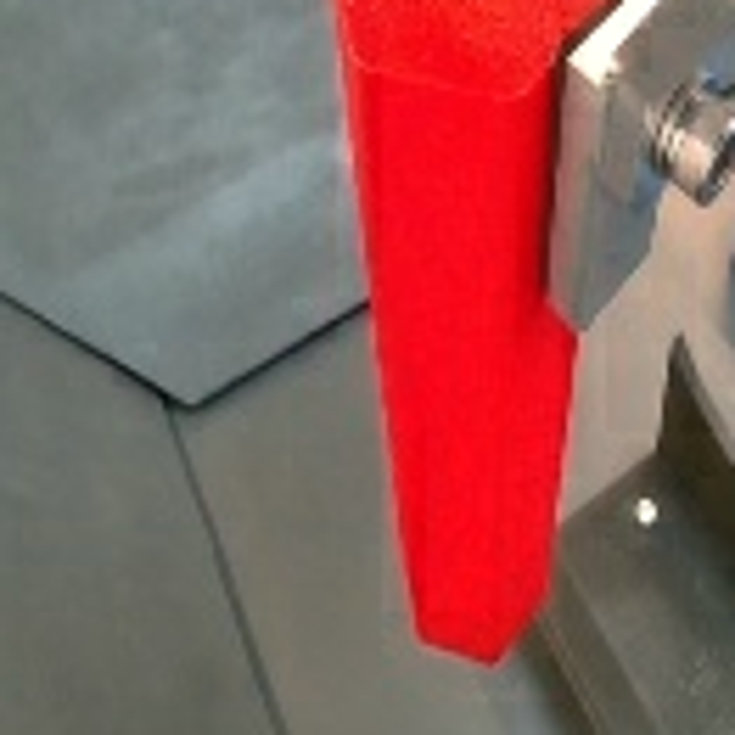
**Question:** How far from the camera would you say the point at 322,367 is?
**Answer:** 516 millimetres

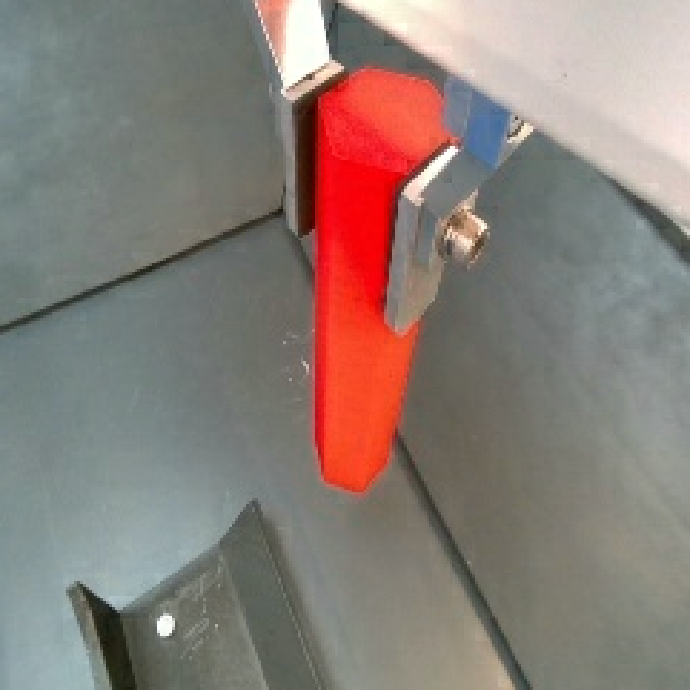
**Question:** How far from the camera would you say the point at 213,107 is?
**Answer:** 404 millimetres

